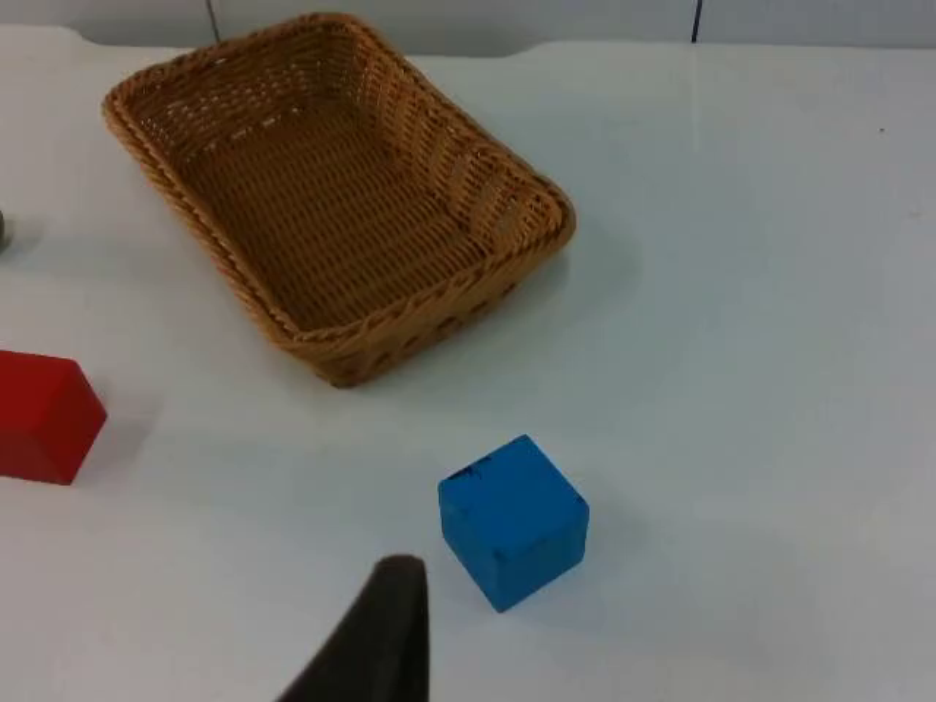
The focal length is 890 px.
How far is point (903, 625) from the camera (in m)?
0.408
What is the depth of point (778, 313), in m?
0.530
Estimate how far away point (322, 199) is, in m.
0.590
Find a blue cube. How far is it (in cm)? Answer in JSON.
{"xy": [512, 519], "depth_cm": 39.1}
